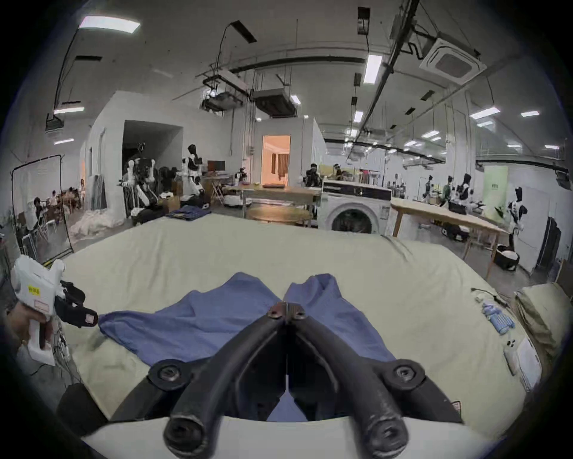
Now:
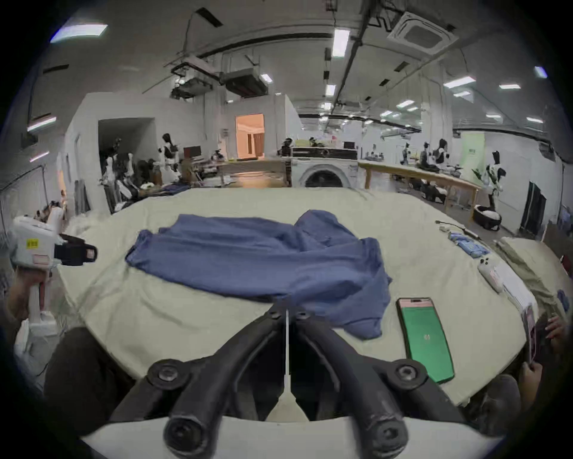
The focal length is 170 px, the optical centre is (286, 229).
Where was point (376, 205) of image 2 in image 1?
[415, 267]
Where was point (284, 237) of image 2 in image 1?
hidden
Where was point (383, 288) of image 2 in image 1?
hidden
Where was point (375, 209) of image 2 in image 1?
[415, 274]
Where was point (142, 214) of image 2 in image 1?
[151, 245]
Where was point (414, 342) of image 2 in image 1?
out of view
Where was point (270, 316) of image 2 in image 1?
on the gripper
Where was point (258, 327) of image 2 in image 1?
on the gripper
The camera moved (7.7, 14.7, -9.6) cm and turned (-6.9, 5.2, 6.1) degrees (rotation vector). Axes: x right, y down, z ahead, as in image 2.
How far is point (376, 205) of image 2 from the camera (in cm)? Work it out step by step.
In image 1: (415, 267)
Lens distortion: too large to triangulate
Depth ≈ 72.9 cm
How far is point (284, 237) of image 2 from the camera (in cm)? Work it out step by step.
In image 1: hidden, so can't triangulate
Depth ≈ 45.3 cm
